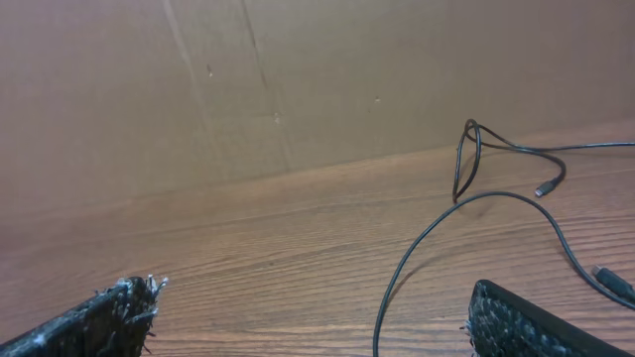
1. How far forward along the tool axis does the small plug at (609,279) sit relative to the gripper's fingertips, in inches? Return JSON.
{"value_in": 5.5}
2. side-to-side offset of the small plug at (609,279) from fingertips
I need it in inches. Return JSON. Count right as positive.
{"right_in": 9.8}
